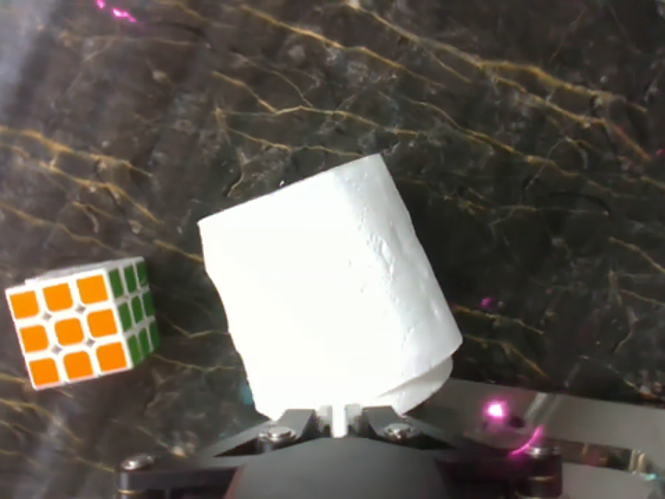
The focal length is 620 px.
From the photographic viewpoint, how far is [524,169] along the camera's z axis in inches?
14.51

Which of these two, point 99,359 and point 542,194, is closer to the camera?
point 99,359

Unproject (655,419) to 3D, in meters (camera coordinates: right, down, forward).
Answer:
(0.201, 0.106, 0.387)

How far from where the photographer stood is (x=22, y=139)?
37.2cm

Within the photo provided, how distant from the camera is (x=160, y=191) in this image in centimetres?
37.5

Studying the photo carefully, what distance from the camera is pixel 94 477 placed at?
402 millimetres

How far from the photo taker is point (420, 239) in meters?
0.376

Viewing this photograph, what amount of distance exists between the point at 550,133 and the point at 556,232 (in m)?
0.059

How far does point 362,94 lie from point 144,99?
126mm

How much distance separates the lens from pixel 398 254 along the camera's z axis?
29.8 centimetres

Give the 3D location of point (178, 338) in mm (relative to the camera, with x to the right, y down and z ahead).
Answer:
(-95, 55, 388)

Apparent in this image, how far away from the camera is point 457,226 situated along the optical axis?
374 mm

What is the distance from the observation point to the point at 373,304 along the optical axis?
0.948 ft

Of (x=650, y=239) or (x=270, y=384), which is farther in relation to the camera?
(x=650, y=239)

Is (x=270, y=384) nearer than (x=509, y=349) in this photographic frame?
Yes

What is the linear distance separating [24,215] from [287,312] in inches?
7.50

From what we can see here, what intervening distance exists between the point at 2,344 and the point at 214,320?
130mm

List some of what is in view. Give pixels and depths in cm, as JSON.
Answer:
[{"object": "orange-and-white puzzle cube", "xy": [79, 322], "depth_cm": 33.2}]
